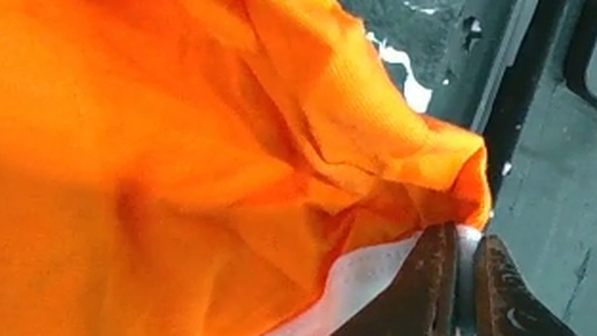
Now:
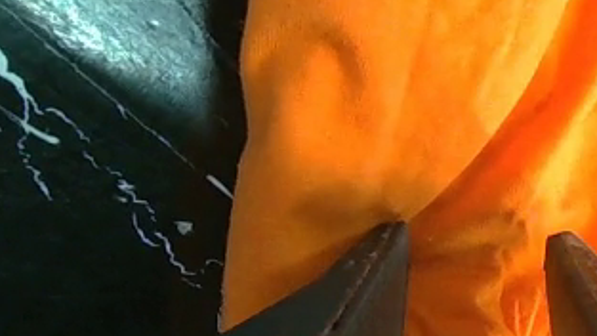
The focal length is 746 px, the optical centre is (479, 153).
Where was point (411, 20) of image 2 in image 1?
out of view
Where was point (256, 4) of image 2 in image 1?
out of view
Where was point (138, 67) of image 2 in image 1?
out of view
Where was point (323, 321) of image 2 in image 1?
on the gripper
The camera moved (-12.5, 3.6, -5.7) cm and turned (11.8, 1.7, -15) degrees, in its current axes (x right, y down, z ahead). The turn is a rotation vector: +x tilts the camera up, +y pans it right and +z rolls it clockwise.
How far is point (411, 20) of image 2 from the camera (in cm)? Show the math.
Same point in image 1: out of view, so can't triangulate
Estimated depth ≈ 12.8 cm
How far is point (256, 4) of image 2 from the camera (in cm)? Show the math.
Same point in image 1: out of view, so can't triangulate
Estimated depth ≈ 11.5 cm
